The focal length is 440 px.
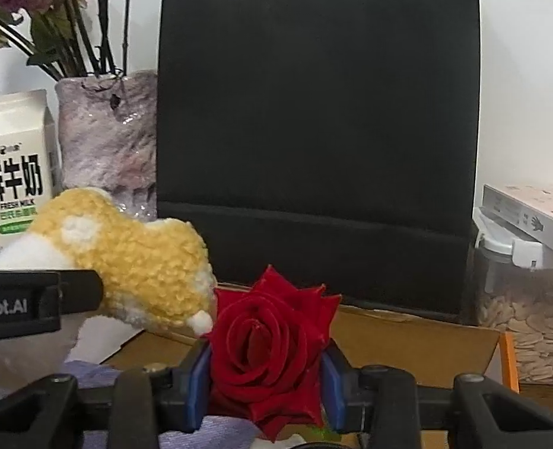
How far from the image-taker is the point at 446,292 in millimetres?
297

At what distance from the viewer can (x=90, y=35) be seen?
1.229 ft

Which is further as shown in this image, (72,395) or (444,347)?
(444,347)

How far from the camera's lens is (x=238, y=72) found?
0.319m

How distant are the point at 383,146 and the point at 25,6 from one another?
11.75 inches

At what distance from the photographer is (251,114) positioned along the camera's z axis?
0.324m

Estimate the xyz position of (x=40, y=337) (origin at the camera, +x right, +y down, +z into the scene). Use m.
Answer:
(-0.095, 0.044, 0.155)

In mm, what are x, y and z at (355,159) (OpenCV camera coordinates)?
(55, -45, 303)

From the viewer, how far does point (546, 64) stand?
33.2cm

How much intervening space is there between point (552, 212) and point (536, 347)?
4.32 inches

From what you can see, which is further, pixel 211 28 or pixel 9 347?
pixel 211 28

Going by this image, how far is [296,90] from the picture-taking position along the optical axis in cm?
30.7

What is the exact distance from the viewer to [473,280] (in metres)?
0.309

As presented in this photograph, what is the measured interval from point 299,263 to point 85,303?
20.0 cm

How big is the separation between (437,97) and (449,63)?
0.97 inches

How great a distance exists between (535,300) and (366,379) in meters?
0.255

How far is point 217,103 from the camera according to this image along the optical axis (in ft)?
1.085

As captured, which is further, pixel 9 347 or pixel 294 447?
pixel 294 447

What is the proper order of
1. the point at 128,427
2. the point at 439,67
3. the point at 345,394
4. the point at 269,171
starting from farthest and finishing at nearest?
the point at 269,171, the point at 439,67, the point at 345,394, the point at 128,427

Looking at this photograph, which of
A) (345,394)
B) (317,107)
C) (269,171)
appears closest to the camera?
(345,394)

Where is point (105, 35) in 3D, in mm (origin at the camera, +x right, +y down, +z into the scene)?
(-139, -158, 322)

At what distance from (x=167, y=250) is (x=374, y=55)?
0.615ft

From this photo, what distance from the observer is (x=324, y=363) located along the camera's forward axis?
0.379 feet
